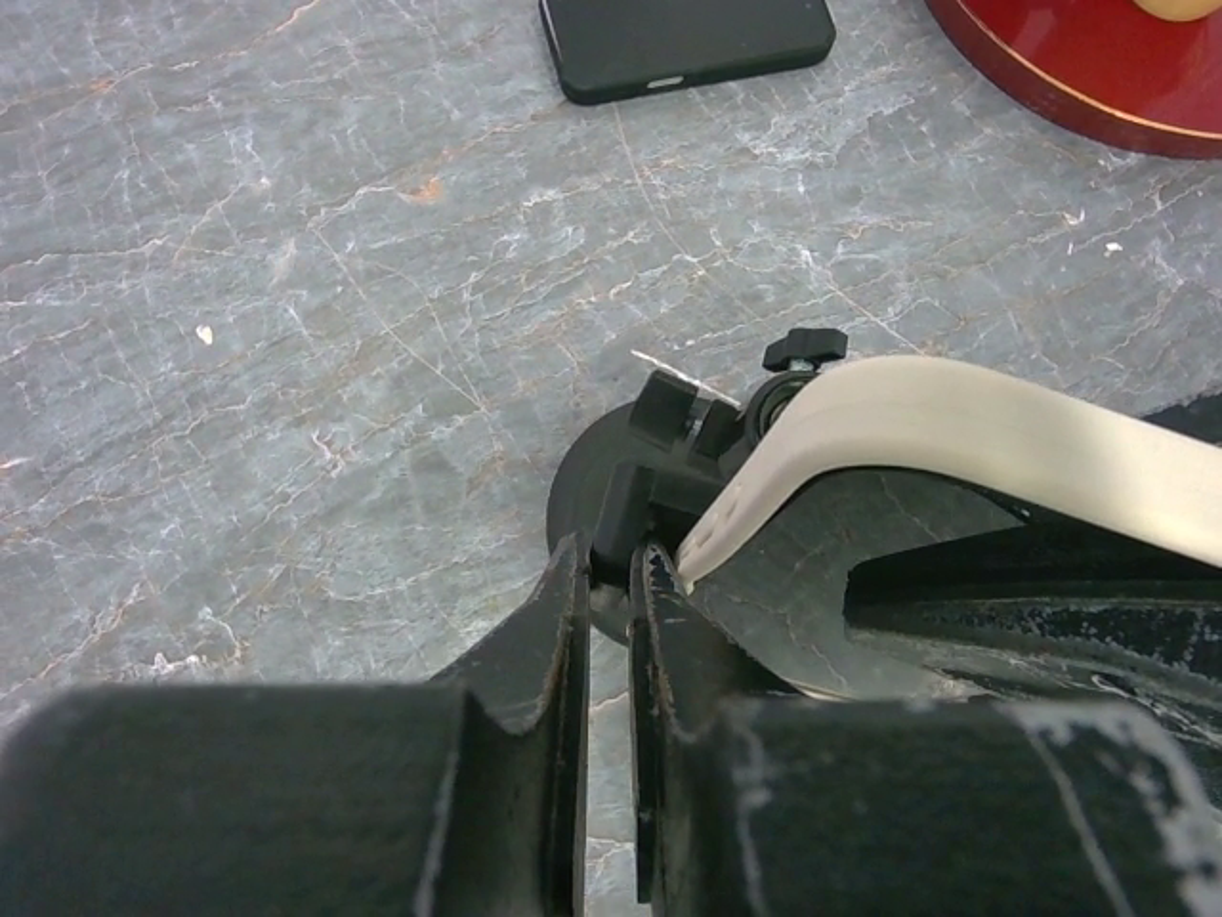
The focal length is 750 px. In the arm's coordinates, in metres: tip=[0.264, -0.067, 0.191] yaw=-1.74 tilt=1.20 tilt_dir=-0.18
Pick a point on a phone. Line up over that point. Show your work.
Phone: at (617, 48)
Where the gripper would land: (607, 637)
Gap right in the picture ≈ 0.003 m
Gap up in the picture ≈ 0.299 m
Picture right, in the arm's axes = (cos(yaw), sin(yaw)) = (cos(-1.74), sin(-1.74)) = (-0.168, -0.986)
Picture up, in the arm's axes = (-sin(yaw), cos(yaw)) = (0.986, -0.168)
Move = gap right · picture right + gap up · picture up = 0.003 · (-0.168, -0.986) + 0.299 · (0.986, -0.168) = (0.294, -0.053) m
Goal = tip + move = (0.264, -0.067) + (0.294, -0.053) = (0.558, -0.120) m
Length of the move = √(0.294² + (-0.053)²) = 0.299 m
Already lined up (within 0.02 m)? 0.299 ≥ 0.02, so no
